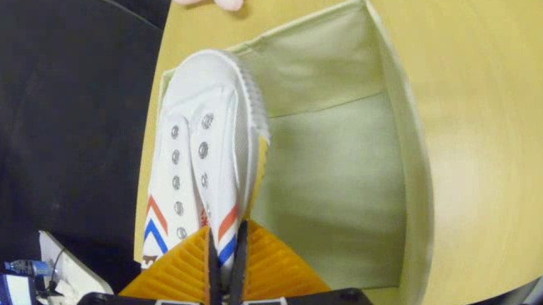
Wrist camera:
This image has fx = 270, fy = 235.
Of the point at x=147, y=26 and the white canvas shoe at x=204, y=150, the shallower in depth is the white canvas shoe at x=204, y=150.
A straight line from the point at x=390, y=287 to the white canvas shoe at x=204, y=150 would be 11.0 inches long.
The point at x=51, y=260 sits 24.3 inches from the camera.
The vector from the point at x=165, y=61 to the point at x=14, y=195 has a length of 29.7 inches.
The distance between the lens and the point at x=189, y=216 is 5.6 inches.
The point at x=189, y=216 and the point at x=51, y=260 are 36.7 inches apart.
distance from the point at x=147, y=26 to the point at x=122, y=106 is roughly 13.6 inches
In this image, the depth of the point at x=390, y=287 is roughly 9.7 inches.
